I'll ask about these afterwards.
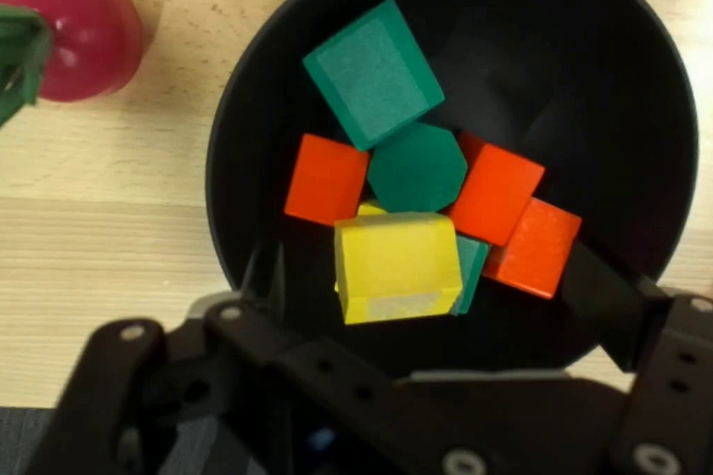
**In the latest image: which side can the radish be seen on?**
left

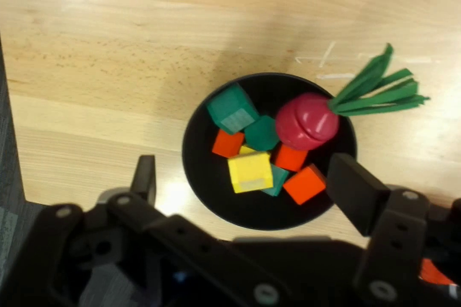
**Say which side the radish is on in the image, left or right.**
right

